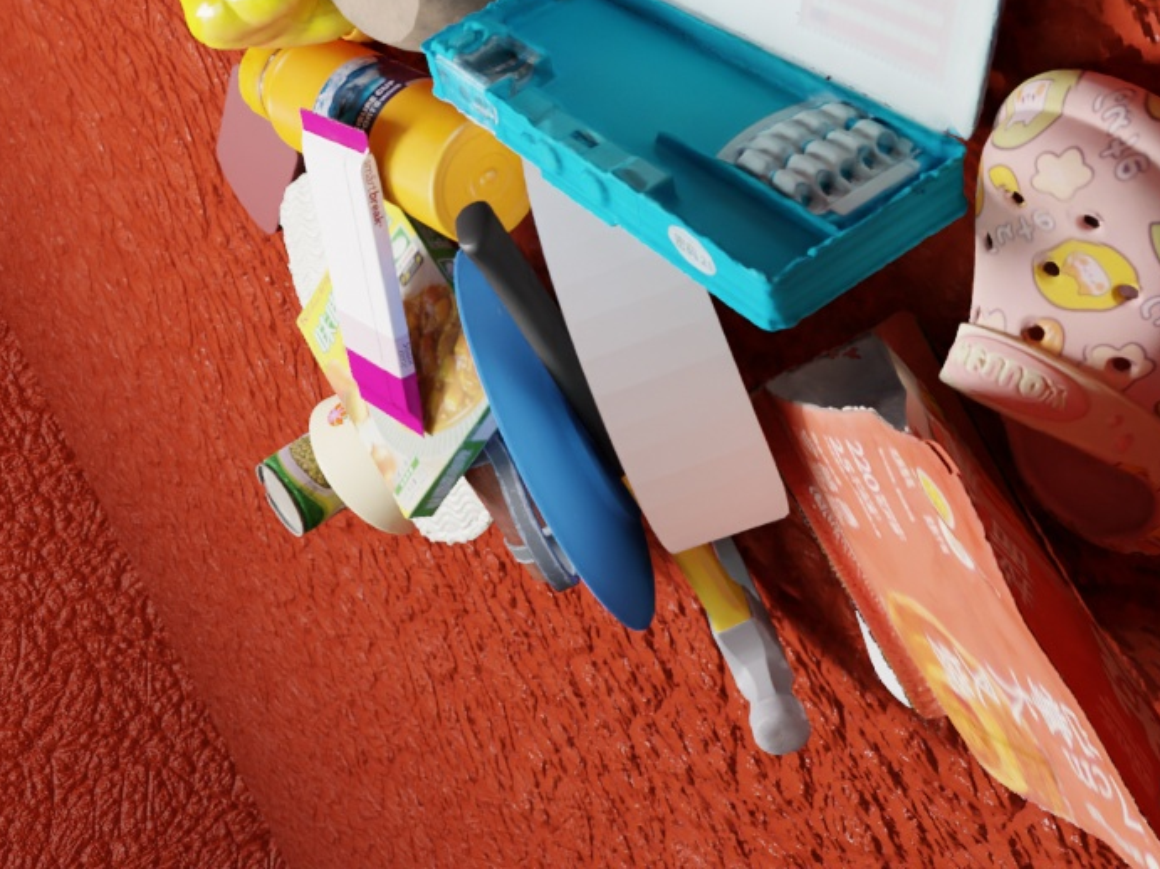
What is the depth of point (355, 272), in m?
0.883
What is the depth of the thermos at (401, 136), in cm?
91.0
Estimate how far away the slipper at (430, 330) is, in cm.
105.0
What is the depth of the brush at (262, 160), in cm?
110.8
